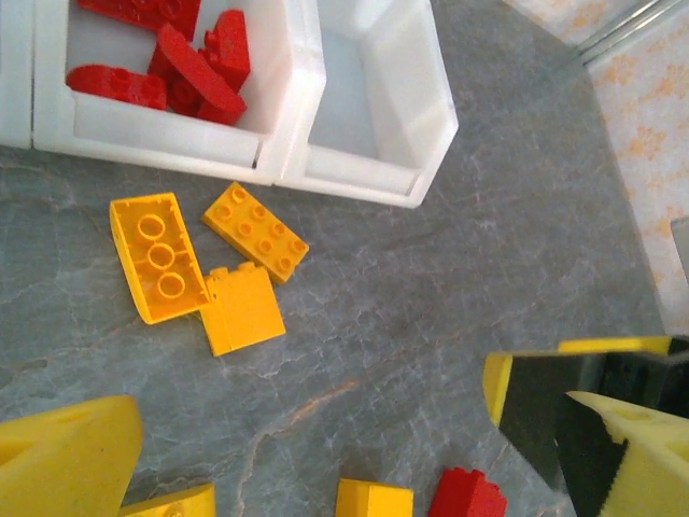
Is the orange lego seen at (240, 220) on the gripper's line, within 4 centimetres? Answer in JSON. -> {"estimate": false}
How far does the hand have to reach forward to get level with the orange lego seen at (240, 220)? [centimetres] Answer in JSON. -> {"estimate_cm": 17.3}
